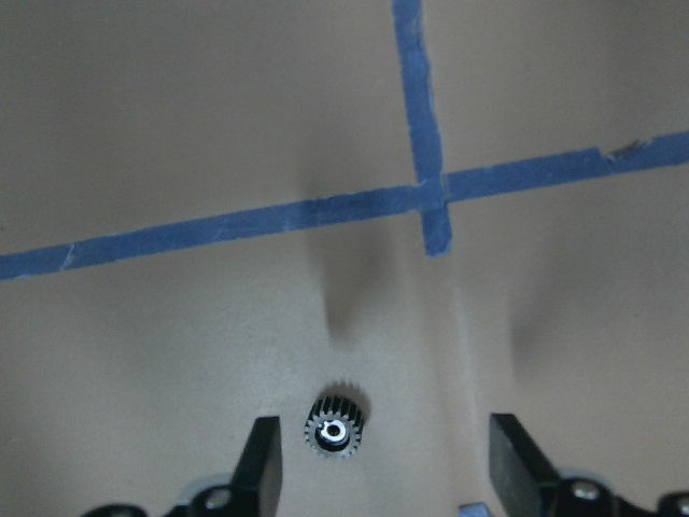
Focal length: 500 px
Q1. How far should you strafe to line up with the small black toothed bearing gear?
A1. Left: 0.7 inches

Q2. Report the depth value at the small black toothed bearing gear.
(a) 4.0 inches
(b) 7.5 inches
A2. (b) 7.5 inches

